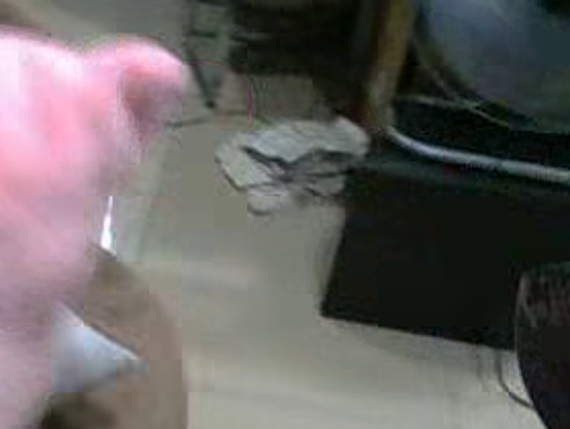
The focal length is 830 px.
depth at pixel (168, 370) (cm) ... 76.9
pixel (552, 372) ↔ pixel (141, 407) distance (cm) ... 64.1
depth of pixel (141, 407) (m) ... 0.706
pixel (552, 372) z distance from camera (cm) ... 10.2
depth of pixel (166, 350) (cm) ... 79.2
